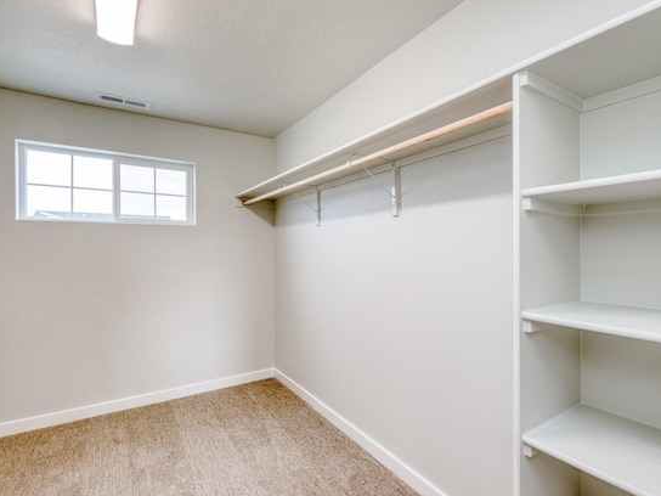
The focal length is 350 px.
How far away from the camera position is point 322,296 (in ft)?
9.64

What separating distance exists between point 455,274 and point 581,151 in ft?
2.45

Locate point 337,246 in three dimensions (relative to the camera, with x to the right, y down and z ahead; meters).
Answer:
(0.06, -0.01, 2.73)

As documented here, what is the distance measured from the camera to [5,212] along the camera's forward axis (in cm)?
275

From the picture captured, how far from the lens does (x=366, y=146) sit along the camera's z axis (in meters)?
2.05

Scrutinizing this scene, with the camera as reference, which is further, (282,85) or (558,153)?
(282,85)

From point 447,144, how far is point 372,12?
77 centimetres

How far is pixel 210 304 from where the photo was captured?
3503 millimetres

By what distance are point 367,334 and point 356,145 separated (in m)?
1.24

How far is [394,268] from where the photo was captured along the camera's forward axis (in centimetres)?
214

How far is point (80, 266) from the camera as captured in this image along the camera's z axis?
9.80 ft

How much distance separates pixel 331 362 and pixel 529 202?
2111 mm

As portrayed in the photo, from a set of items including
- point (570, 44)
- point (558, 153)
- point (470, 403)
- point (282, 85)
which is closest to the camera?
point (570, 44)

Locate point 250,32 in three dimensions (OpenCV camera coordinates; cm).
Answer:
(-44, -120, 200)

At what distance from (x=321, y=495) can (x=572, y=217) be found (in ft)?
6.23

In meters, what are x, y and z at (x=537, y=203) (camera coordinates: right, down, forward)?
(0.68, -0.14, 1.13)

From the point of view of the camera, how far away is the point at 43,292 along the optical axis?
2.86 metres

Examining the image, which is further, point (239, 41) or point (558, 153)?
point (239, 41)

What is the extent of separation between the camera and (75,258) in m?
2.97

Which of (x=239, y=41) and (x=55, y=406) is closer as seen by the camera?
(x=239, y=41)

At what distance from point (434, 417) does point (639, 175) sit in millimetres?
1514

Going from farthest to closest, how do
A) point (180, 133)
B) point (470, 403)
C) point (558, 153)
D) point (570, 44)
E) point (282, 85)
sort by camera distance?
point (180, 133), point (282, 85), point (470, 403), point (558, 153), point (570, 44)

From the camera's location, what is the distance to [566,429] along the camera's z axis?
114cm
